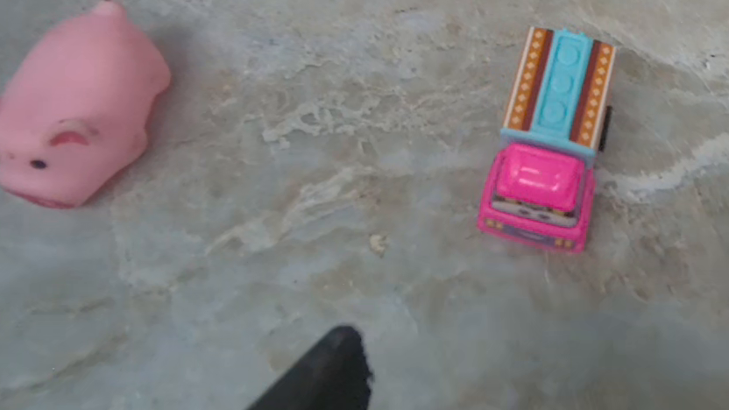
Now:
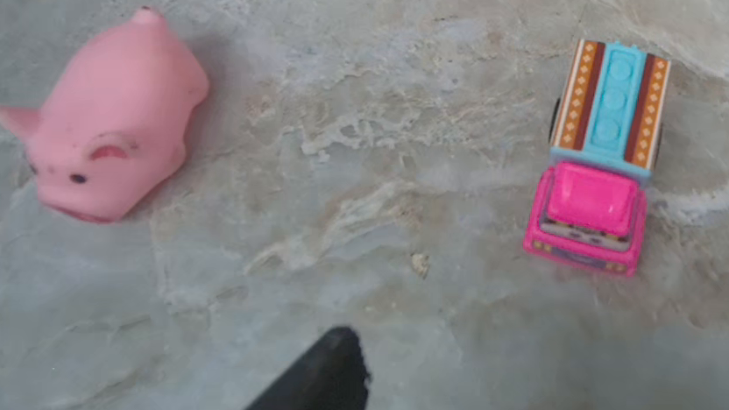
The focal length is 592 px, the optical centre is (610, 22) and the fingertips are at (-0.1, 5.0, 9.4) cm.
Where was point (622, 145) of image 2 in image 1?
[568, 126]
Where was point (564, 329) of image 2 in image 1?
[516, 303]
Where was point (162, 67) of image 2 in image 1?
[123, 57]
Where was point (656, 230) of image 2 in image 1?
[606, 209]
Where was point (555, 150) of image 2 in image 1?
[505, 131]
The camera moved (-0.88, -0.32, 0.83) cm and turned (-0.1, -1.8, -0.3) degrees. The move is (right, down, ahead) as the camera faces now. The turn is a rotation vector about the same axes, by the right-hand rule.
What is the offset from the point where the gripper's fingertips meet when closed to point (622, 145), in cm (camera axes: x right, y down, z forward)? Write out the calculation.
In image 1: (568, 126)
Lens distortion: small
With the camera's turn undone = (568, 126) rotated by (0.1, 1.8, 0.3) degrees = (586, 125)
Disparity in x = 586 - 622 = -36 px
Pixels from centre = 586 - 610 = -24 px
Depth = (focal length · move right - pixels from centre · move ahead) / disparity = (592 · (-0.88) - (-24) · 0.83) / (-36) = (-520.96 - (-19.92)) / (-36) = -501.04 / (-36) = 13.9 cm
Right of the camera ≈ 0.3 cm
Down from the camera ≈ 2.7 cm
Offset = (right, down, depth) - fingertips = (0.3, 2.7, 13.9) - (-0.1, 5.0, 9.4) = (0.4, -2.3, 4.5) cm
Would closing now pinch that exact spot? no
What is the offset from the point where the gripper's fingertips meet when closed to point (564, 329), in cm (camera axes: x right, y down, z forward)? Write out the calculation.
In image 1: (516, 303)
Lens distortion: small
With the camera's turn undone = (516, 303) rotated by (0.1, 1.8, 0.3) degrees = (534, 300)
Disparity in x = 534 - 564 = -30 px
Pixels from centre = 534 - 610 = -76 px
Depth = (focal length · move right - pixels from centre · move ahead) / disparity = (592 · (-0.88) - (-76) · 0.83) / (-30) = (-520.96 - (-63.08)) / (-30) = -457.88 / (-30) = 15.3 cm
Right of the camera ≈ -1.2 cm
Down from the camera ≈ 7.4 cm
Offset = (right, down, depth) - fingertips = (-1.2, 7.4, 15.3) - (-0.1, 5.0, 9.4) = (-1.1, 2.4, 5.9) cm
Would closing now pinch that exact spot? no
